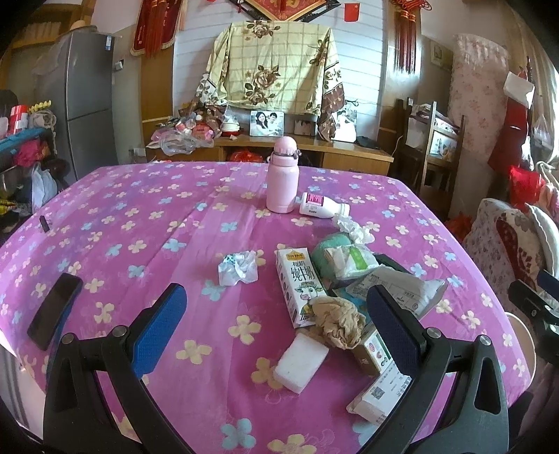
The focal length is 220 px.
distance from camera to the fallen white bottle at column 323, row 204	45.1cm.
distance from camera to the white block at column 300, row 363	18.5cm.
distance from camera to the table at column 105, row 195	53.8cm.
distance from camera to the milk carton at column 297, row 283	26.7cm.
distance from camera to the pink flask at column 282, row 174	43.6cm.
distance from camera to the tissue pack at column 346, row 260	26.9cm.
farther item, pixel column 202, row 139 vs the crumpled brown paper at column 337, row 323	Pixel column 202, row 139.
